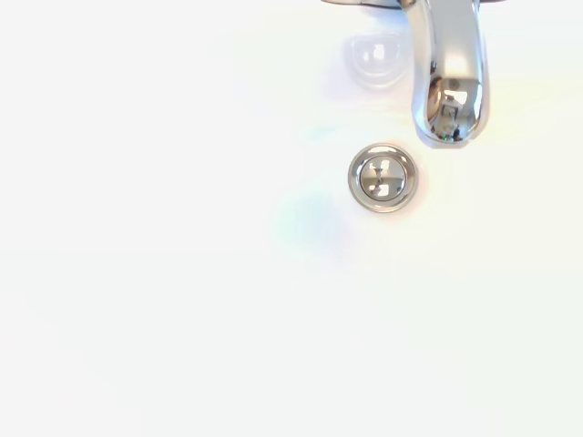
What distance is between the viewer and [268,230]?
1.423 ft

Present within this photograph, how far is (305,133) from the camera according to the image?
0.44 metres

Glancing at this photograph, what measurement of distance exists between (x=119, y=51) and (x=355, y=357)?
31.1 cm

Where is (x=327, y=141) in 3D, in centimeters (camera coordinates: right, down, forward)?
(2.3, -6.4, 43.7)

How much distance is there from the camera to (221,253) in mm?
434

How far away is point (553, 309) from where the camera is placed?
1.356ft

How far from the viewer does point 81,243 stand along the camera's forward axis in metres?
0.44

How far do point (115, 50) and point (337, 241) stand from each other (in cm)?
24.1

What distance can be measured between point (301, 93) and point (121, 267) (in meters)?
0.20

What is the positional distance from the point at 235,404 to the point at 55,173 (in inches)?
9.26

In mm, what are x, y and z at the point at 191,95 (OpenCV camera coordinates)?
(-87, -103, 446)

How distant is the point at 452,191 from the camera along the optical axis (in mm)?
422

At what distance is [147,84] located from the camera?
449 mm

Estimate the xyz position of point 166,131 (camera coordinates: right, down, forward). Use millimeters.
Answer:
(-108, -73, 445)

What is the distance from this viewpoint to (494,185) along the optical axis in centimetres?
42.1

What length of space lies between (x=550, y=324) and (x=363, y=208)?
16.4cm

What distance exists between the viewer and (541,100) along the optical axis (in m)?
0.42

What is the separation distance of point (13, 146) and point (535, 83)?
16.49 inches
